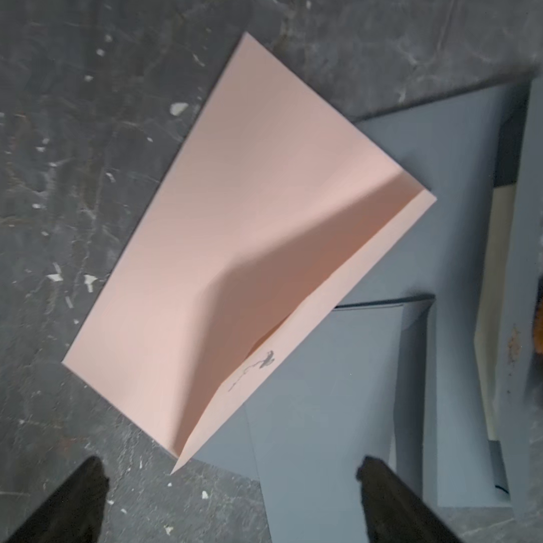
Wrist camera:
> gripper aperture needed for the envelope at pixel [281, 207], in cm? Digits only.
11.3
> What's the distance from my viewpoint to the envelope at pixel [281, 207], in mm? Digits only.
178
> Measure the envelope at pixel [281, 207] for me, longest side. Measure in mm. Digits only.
225
